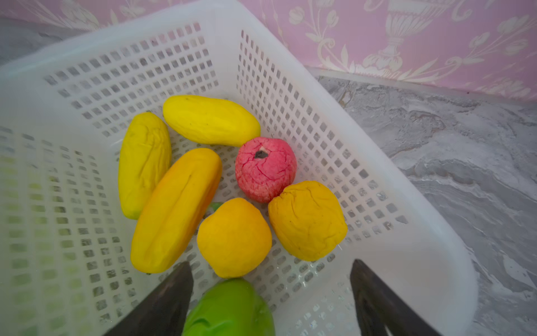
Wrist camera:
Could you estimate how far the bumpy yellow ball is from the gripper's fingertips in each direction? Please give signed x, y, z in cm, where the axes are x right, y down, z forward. (3.3, -0.7, 6.5)
